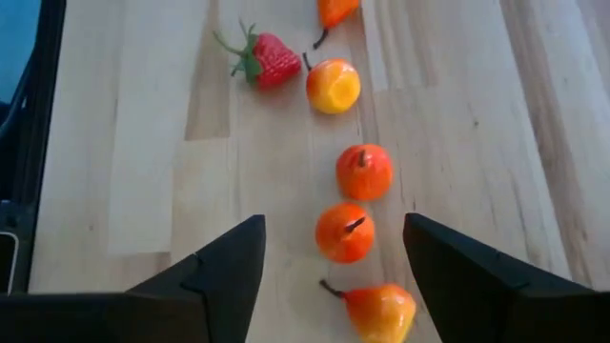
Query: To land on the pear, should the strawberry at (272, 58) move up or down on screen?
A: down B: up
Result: A
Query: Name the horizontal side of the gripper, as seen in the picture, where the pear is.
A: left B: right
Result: B
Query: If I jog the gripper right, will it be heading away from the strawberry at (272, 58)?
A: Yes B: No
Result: A
